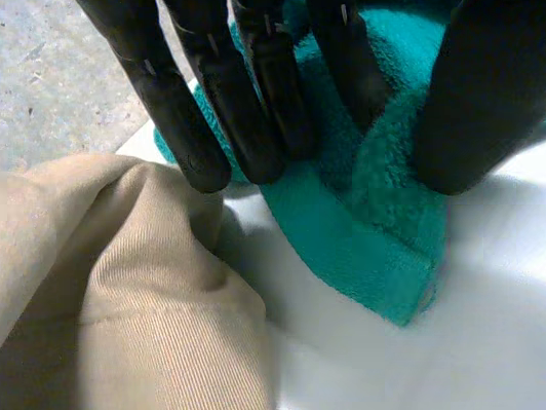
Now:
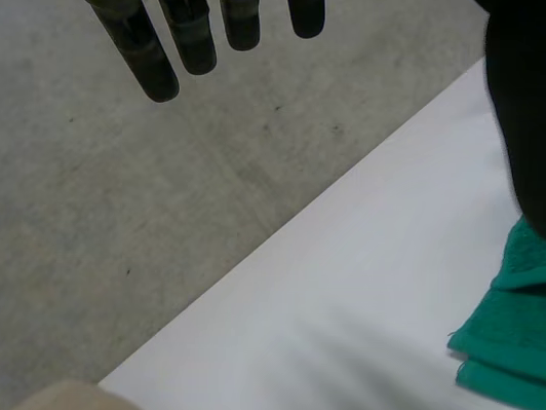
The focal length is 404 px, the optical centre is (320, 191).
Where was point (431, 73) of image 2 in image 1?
out of view
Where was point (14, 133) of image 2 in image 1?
out of view
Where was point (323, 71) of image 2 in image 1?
out of view
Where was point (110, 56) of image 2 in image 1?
out of view
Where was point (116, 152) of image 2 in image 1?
out of view
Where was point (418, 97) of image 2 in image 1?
out of view
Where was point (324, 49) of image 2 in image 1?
out of view
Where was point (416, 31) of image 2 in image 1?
out of view
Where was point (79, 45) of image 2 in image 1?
out of view
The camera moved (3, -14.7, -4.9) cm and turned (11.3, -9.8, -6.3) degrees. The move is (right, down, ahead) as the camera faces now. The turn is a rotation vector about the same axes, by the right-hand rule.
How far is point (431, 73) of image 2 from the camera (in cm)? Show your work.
In image 1: out of view, so can't triangulate
Depth ≈ 85.4 cm
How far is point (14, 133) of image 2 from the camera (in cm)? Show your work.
In image 1: out of view, so can't triangulate
Depth ≈ 53.0 cm
